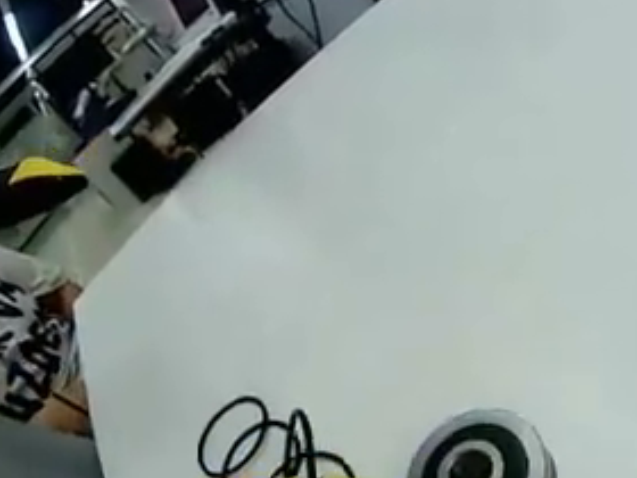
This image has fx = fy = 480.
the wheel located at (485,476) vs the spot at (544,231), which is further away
The more distant is the spot at (544,231).
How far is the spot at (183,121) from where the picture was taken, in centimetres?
I'd say 364.5 centimetres.
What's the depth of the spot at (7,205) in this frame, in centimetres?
Maybe 22.1 centimetres.
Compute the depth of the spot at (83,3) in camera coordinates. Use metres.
I'd estimate 4.765 metres.
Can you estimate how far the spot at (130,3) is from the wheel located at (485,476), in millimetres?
Approximately 5898 millimetres.
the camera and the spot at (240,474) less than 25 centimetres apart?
Yes.
